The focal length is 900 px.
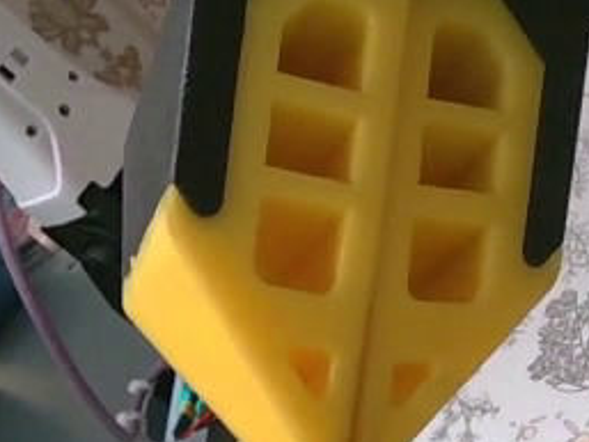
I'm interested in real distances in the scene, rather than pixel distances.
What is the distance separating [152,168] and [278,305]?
0.025 m

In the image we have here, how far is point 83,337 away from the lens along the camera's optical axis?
0.705 metres

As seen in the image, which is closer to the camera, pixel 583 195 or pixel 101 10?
pixel 583 195

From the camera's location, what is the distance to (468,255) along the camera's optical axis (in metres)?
0.110

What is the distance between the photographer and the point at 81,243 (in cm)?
43.7

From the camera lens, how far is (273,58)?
101 millimetres

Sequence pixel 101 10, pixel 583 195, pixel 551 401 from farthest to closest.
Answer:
pixel 101 10 > pixel 583 195 > pixel 551 401

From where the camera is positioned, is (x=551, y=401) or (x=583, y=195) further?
(x=583, y=195)

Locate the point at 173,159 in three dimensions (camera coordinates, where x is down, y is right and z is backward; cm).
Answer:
(-0.7, -1.3, -9.8)

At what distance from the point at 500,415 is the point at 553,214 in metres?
0.277

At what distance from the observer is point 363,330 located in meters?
0.103

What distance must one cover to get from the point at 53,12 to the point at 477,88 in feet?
2.269

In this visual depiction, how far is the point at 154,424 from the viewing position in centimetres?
55.2

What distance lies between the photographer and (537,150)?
0.110 metres

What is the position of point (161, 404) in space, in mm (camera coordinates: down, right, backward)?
(115, -83, -563)

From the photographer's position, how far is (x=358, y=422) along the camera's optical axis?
104 millimetres

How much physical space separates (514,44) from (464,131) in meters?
0.013

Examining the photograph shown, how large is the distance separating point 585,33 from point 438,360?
0.150 feet

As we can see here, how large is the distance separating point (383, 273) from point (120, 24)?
689 millimetres

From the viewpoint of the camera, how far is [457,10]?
10.8cm

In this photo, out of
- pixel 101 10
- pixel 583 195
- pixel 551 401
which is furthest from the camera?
pixel 101 10

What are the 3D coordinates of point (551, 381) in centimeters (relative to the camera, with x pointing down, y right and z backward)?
(6.6, 10.6, -36.4)
